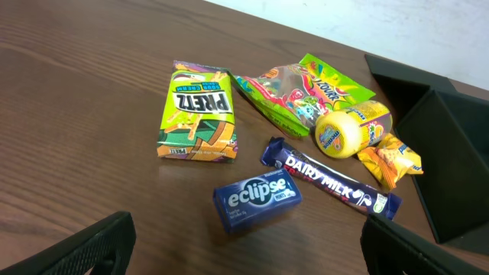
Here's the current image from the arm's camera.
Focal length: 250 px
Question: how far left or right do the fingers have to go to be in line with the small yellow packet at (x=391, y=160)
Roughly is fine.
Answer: From here, 16 cm right.

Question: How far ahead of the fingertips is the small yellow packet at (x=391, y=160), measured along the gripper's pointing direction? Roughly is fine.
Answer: The small yellow packet at (x=391, y=160): 17 cm.

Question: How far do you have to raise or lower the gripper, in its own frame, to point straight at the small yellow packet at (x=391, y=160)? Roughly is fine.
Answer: Move the gripper 7 cm down.

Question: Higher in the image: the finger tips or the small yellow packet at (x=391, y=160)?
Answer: The small yellow packet at (x=391, y=160) is higher in the image.

